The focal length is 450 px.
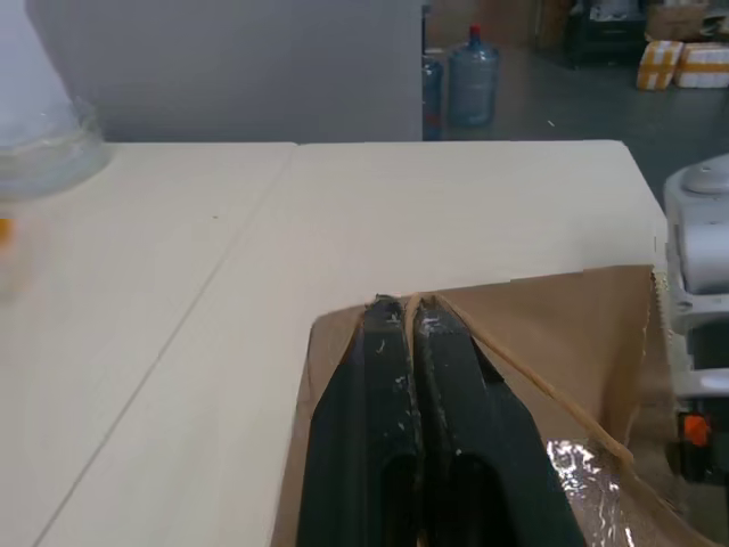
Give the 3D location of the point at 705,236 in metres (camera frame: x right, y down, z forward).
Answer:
(0.154, -0.020, 0.202)

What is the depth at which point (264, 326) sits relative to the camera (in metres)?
0.350

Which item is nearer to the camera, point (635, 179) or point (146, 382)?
point (146, 382)

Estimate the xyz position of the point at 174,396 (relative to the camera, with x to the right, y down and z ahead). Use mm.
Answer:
(-129, 79, 307)

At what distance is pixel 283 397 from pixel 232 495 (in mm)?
66

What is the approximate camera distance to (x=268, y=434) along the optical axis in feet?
0.911

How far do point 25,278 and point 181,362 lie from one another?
8.84 inches

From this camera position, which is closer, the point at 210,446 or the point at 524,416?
the point at 524,416

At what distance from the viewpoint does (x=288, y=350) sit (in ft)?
1.080

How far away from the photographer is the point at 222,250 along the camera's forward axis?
17.16 inches

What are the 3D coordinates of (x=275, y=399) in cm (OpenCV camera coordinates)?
(-5.9, 7.8, 29.7)

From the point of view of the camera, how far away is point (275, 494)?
249mm

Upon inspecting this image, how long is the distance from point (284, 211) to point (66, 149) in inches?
12.61

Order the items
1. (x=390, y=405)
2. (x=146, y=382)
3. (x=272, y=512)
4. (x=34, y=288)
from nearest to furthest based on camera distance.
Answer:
(x=390, y=405), (x=272, y=512), (x=146, y=382), (x=34, y=288)

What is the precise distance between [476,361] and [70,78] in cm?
88.2

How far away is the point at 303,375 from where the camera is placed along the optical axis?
30.8 cm

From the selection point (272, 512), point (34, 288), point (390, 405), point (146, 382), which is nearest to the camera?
point (390, 405)

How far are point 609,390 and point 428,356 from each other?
22.6cm

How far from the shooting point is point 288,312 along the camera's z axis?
36.0 cm

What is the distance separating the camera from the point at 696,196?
0.219 m

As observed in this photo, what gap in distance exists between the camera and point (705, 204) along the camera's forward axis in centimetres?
21.3

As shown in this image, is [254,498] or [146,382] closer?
[254,498]

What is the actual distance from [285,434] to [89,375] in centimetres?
16.3
